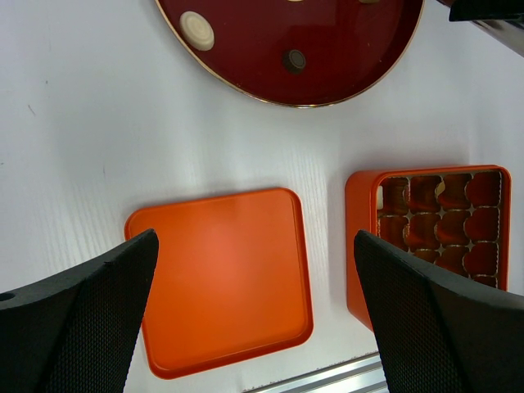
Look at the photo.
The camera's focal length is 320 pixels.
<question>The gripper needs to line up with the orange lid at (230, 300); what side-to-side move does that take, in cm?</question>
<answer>Maybe 3.2 cm left.</answer>
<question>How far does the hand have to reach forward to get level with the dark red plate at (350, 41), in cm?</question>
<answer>Estimated 28.1 cm.</answer>
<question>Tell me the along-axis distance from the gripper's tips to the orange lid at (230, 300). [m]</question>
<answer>Looks like 0.058 m.</answer>
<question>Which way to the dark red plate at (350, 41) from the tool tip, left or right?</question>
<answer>It's right for the dark red plate at (350, 41).</answer>
